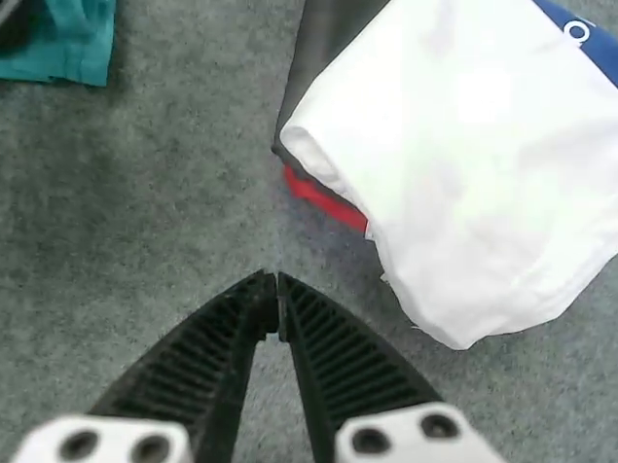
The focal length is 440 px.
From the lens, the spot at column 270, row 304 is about 12.5 centimeters away.
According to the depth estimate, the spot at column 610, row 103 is 20.9 centimeters from the camera.
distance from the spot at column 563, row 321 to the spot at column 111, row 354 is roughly 28.1 centimeters
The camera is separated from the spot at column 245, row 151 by 24.1 centimeters.
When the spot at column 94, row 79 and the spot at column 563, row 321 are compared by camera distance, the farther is the spot at column 563, row 321.
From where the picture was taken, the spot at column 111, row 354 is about 21.4 centimeters away.
